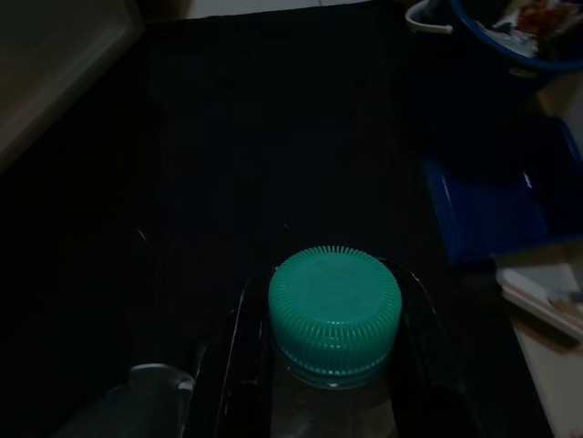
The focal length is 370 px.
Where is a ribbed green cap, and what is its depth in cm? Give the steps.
Location: (334, 298)
Endpoints: (270, 302), (398, 320)
Size in pixels = √((398 − 270)² + (320 − 302)²) = 129 px
Actual size ≈ 2.4 cm
Depth = focal length × actual size / size in pixels = 370 × 2.4 / 129 = 6.9 cm
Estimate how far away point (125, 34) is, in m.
0.73
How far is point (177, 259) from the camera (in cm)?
66.5
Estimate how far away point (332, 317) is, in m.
0.07
